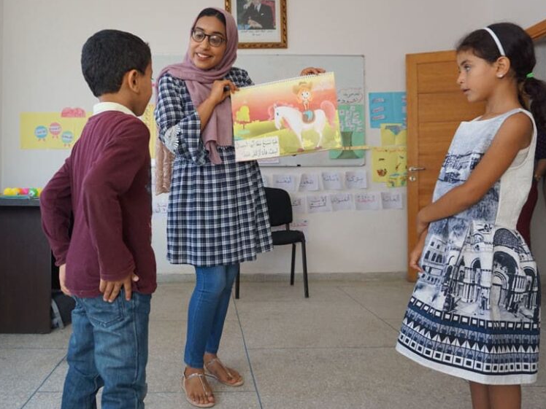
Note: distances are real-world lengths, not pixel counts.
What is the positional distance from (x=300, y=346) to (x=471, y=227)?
134 cm

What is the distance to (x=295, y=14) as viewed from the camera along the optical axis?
13.0 ft

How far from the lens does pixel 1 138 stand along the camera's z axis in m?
3.86

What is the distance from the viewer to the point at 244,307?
3.04 m

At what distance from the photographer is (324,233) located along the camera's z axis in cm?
400

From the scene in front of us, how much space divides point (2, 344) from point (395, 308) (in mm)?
2293

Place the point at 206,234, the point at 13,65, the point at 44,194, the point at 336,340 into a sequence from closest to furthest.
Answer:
the point at 44,194, the point at 206,234, the point at 336,340, the point at 13,65

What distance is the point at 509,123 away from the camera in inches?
40.9

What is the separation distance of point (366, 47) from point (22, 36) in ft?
9.75

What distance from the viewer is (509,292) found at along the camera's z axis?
1.03 m

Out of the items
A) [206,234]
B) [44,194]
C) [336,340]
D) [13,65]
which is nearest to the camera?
[44,194]

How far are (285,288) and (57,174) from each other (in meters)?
2.77

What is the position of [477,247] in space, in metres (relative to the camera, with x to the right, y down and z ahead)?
(0.48, 0.10, 1.05)

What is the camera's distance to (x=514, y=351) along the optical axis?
1.04 meters

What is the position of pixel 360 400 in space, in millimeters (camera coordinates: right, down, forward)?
(314, 700, 1597)

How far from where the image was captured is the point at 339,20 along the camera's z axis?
398cm

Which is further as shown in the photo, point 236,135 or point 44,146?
point 44,146

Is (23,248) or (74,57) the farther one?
(74,57)

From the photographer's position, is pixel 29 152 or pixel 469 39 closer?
pixel 469 39

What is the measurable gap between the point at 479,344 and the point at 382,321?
168cm

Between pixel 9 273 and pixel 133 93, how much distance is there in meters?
1.93

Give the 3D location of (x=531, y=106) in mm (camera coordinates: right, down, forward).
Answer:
(667, -253, 1159)

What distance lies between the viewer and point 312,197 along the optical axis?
13.1ft
